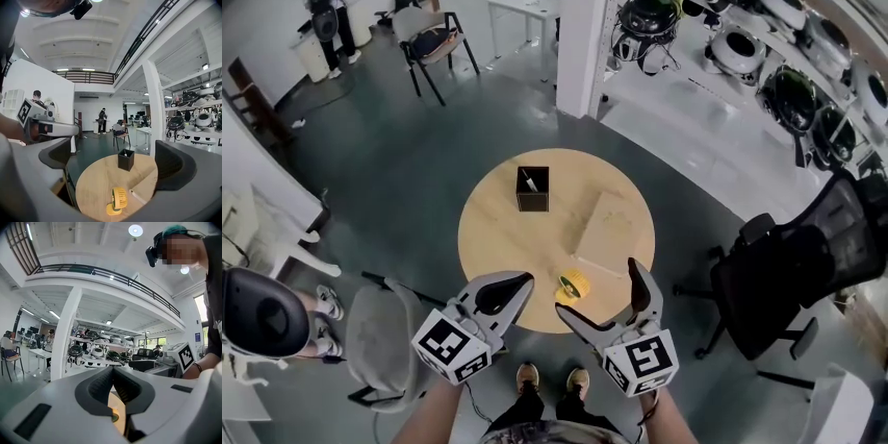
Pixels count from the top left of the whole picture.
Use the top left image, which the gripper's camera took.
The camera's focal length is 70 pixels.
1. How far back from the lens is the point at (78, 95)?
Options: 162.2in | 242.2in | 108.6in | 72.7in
162.2in
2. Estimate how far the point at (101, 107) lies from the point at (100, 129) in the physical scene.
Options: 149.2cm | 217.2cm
149.2cm
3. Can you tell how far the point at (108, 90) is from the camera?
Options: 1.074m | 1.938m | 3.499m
3.499m
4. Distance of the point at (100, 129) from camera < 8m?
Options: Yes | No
Yes
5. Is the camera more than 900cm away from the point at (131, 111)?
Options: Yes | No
No
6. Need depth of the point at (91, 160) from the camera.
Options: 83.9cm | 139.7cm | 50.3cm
139.7cm
